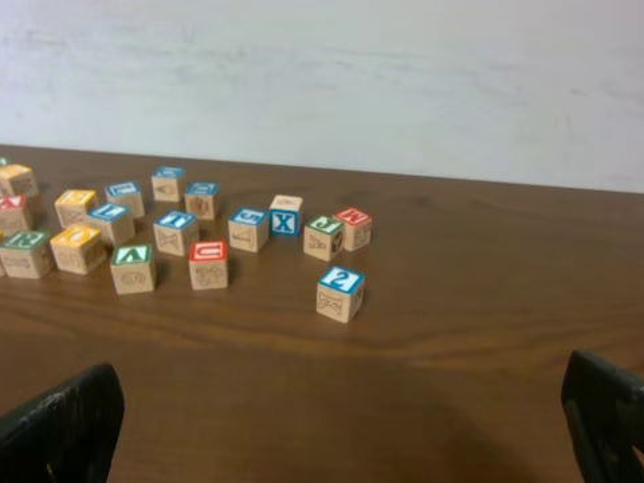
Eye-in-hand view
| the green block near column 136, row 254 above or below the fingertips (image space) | above |
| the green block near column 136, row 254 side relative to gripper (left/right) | left |
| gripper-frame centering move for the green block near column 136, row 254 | 165 mm to the left; 91 mm down |
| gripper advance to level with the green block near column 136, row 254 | 252 mm |
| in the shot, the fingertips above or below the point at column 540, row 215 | below |
